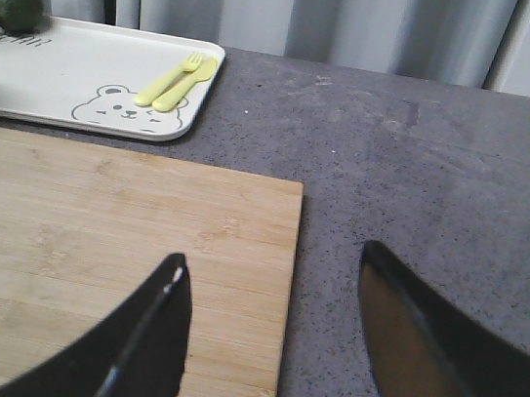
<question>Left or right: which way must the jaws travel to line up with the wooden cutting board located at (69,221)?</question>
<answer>Left, that's it.</answer>
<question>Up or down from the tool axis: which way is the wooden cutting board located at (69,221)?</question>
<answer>Go down.</answer>
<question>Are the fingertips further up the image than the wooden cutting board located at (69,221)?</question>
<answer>No.</answer>
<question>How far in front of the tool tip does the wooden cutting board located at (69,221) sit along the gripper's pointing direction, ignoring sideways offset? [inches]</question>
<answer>Estimated 8.5in.</answer>
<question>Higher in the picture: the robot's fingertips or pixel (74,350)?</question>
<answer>In the picture, the robot's fingertips appear higher than pixel (74,350).</answer>
